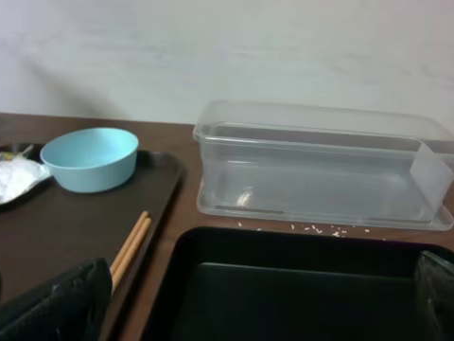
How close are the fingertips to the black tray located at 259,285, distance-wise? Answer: 0.212 metres
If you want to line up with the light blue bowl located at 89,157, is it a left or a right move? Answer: Left
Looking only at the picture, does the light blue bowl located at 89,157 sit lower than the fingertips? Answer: No
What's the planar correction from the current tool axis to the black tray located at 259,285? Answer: 0.003 metres right / 0.151 metres down
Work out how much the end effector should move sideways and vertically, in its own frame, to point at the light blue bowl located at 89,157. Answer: 0.241 metres left / 0.096 metres down
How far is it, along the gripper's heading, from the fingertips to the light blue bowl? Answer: 0.332 metres
